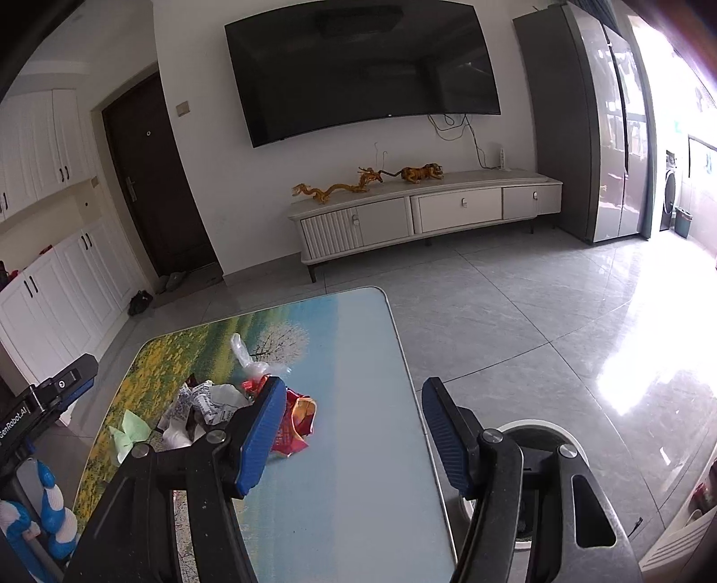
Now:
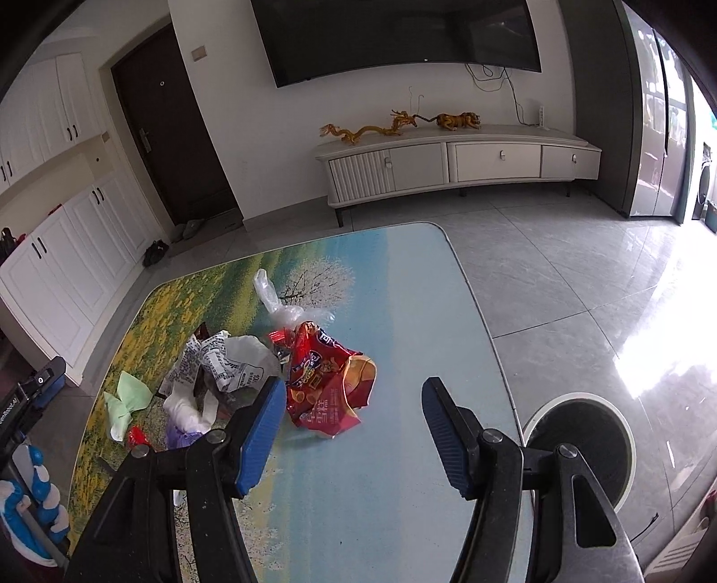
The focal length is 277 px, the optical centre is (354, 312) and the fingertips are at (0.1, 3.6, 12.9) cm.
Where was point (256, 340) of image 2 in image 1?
[233, 387]
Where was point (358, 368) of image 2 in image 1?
[304, 407]
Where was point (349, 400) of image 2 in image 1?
[298, 429]
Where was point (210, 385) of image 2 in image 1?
[199, 420]
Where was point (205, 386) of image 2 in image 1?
[195, 422]
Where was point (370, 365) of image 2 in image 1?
[312, 405]
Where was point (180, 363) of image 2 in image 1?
[175, 404]
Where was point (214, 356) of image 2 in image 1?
[202, 399]
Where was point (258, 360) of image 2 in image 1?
[234, 401]
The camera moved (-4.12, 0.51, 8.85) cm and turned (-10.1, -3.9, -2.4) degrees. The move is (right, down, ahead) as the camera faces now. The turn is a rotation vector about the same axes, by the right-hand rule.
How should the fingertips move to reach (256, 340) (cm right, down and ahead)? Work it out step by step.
Same point in image 1: (233, 387)
Lens distortion: small
Without the rotation = (233, 387) rotated by (10.1, 3.9, 2.4) degrees = (256, 331)
Disparity in y = 331 - 340 = -9 px, too small to triangulate
Depth by eye ≈ 24.2 cm
Right of the camera ≈ -9.0 cm
Down from the camera ≈ 2.5 cm
From the fingertips = (right, down, depth) - fingertips = (-9.0, 2.5, 24.2) - (0.1, 3.6, 12.9) = (-9.1, -1.1, 11.3) cm
Would closing now pinch that exact spot? no
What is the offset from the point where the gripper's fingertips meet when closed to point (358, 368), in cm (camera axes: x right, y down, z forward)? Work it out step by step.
Same point in image 1: (304, 407)
Lens distortion: too large to triangulate
Depth by eye ≈ 21.4 cm
Right of the camera = (x - centre x) × depth / focal length = (358 - 354) × 21.4 / 277 = 0.3 cm
Down from the camera = (y - centre y) × depth / focal length = (368 - 312) × 21.4 / 277 = 4.3 cm
From the fingertips = (right, down, depth) - fingertips = (0.3, 4.3, 21.4) - (0.1, 3.6, 12.9) = (0.2, 0.7, 8.5) cm
Would closing now pinch that exact spot? no
